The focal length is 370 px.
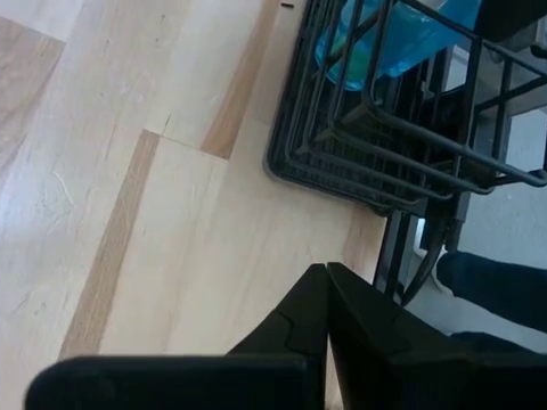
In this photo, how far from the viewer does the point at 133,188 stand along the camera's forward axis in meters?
0.176

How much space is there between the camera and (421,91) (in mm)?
208

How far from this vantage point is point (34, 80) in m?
0.170

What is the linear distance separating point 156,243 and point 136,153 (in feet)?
0.143

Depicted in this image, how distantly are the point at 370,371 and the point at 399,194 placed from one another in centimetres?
13.5

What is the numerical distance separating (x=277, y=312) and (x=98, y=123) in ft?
0.470

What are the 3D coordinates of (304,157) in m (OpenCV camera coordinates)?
(0.015, -0.022, 0.170)

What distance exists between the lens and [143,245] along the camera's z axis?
0.573 feet

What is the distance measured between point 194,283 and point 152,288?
0.062 feet

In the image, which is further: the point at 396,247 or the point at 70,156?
the point at 396,247

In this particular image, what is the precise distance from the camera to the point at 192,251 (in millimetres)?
181

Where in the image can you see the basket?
(418, 126)

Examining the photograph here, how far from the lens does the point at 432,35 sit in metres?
0.139

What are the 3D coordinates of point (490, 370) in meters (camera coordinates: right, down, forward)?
(0.021, 0.016, 0.033)

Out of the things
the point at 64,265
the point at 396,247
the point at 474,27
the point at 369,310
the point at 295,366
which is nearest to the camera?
the point at 295,366

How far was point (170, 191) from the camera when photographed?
181 millimetres

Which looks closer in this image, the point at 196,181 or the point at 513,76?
the point at 513,76

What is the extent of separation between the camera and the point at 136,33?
0.184 m
